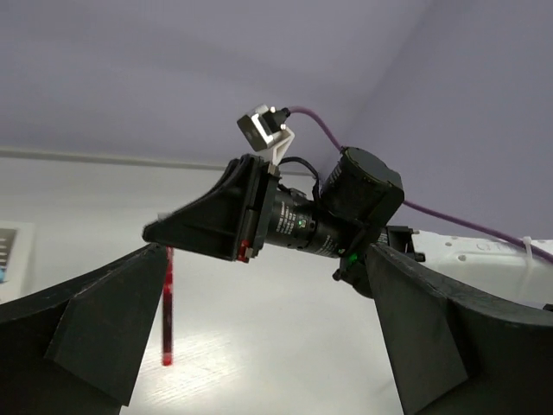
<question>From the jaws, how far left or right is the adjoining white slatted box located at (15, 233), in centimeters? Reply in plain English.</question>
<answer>Approximately 32 cm left.</answer>
